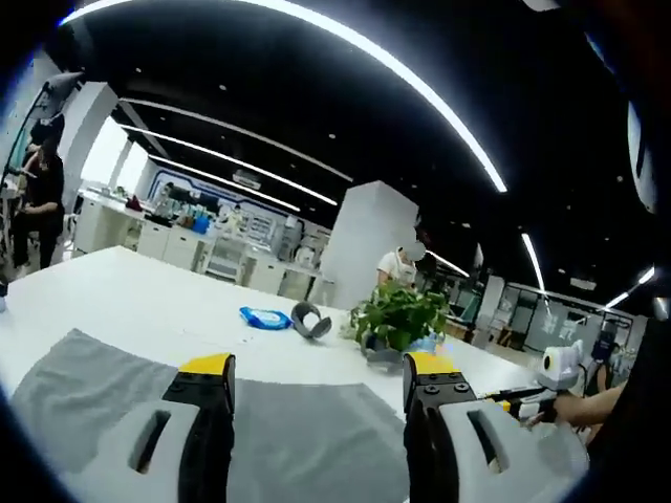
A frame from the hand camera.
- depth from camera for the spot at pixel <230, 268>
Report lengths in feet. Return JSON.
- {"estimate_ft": 8.6}
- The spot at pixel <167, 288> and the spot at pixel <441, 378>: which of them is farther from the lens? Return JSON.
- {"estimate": "spot at pixel <167, 288>"}
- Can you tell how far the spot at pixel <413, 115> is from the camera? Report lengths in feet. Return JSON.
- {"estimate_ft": 6.6}
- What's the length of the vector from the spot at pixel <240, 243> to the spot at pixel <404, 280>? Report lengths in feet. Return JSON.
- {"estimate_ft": 6.9}
